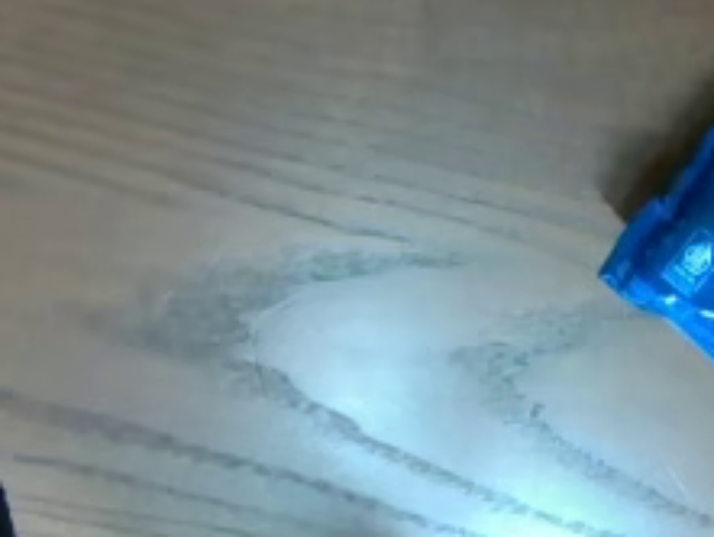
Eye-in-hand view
depth of the point at x=159, y=448	34 centimetres
the point at x=201, y=528 ↔ the point at x=14, y=79 distance	15 centimetres
the point at x=195, y=409–the point at x=227, y=302 distance	4 centimetres
the point at x=201, y=528 range from camera	34 centimetres
